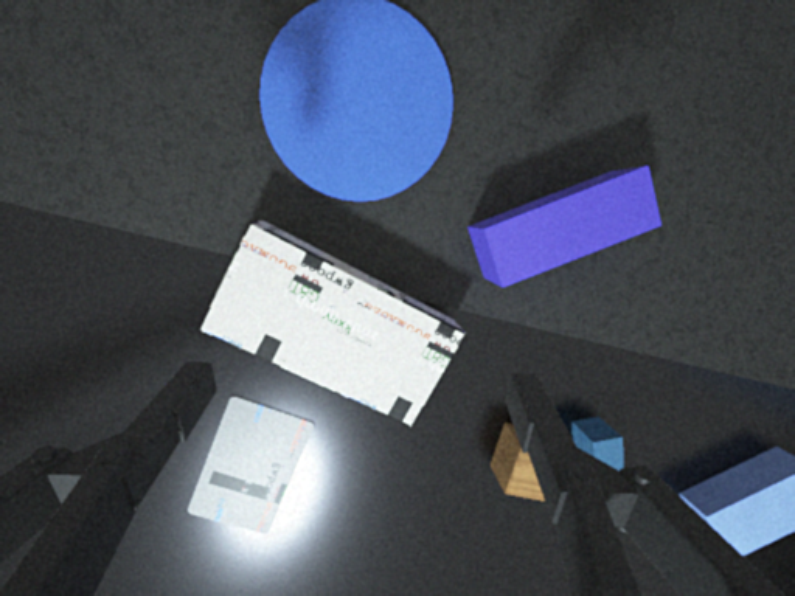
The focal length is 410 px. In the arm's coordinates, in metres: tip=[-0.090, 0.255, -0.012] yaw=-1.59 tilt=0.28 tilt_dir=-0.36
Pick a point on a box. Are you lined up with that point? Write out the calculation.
Box: at (331, 323)
Spot straight below the gripper: (360, 319)
Gap right in the picture ≈ -0.015 m
Gap up in the picture ≈ -0.002 m
Picture right, in the arm's axes = (cos(yaw), sin(yaw)) = (cos(-1.59), sin(-1.59)) = (-0.019, -1.000)
Picture up, in the arm's axes = (-sin(yaw), cos(yaw)) = (1.000, -0.019)
Move = gap right × picture right + gap up × picture up = -0.015 × (-0.019, -1.000) + (-0.002) × (1.000, -0.019) = (-0.002, 0.015) m
Goal = tip + move = (-0.090, 0.255) + (-0.002, 0.015) = (-0.092, 0.270) m
Distance to move = √((-0.002)² + 0.015²) = 0.015 m
Lined up (within 0.02 m)? 0.015 < 0.02, so yes
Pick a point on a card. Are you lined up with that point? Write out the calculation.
Card: at (250, 466)
Spot straight below the gripper: (360, 319)
Gap right in the picture ≈ -0.067 m
Gap up in the picture ≈ -0.105 m
Picture right, in the arm's axes = (cos(yaw), sin(yaw)) = (cos(-1.59), sin(-1.59)) = (-0.019, -1.000)
Picture up, in the arm's axes = (-sin(yaw), cos(yaw)) = (1.000, -0.019)
Move = gap right × picture right + gap up × picture up = -0.067 × (-0.019, -1.000) + (-0.105) × (1.000, -0.019) = (-0.104, 0.069) m
Goal = tip + move = (-0.090, 0.255) + (-0.104, 0.069) = (-0.194, 0.324) m
Distance to move = √((-0.104)² + 0.069²) = 0.125 m
Lined up (within 0.02 m)? 0.125 ≥ 0.02, so no
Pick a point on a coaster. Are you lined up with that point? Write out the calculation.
Coaster: at (356, 98)
Spot straight below the gripper: (360, 319)
Gap right in the picture ≈ -0.003 m
Gap up in the picture ≈ 0.114 m
Picture right, in the arm's axes = (cos(yaw), sin(yaw)) = (cos(-1.59), sin(-1.59)) = (-0.019, -1.000)
Picture up, in the arm's axes = (-sin(yaw), cos(yaw)) = (1.000, -0.019)
Move = gap right × picture right + gap up × picture up = -0.003 × (-0.019, -1.000) + 0.114 × (1.000, -0.019) = (0.114, 0.001) m
Goal = tip + move = (-0.090, 0.255) + (0.114, 0.001) = (0.024, 0.256) m
Distance to move = √(0.114² + 0.001²) = 0.114 m
Lined up (within 0.02 m)? 0.114 ≥ 0.02, so no
